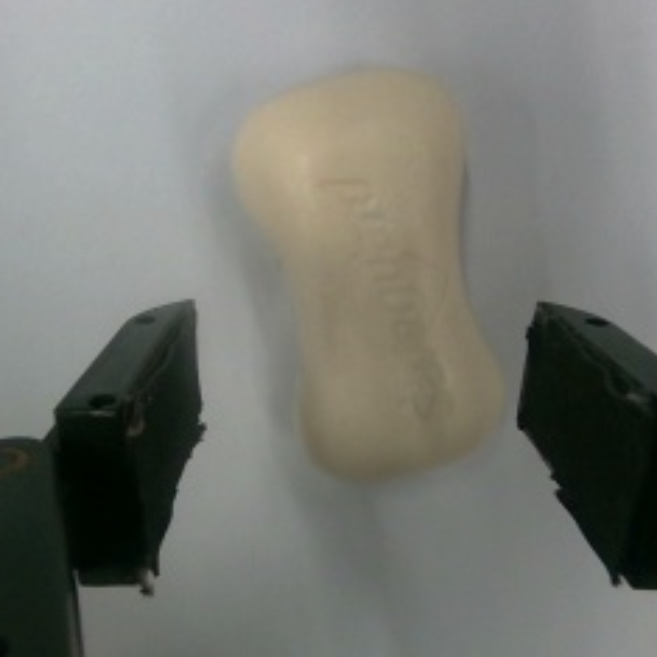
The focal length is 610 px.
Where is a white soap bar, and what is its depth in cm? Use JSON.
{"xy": [348, 146], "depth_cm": 12.0}
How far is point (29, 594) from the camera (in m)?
0.050
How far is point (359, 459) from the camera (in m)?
0.137
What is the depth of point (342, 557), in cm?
18.0
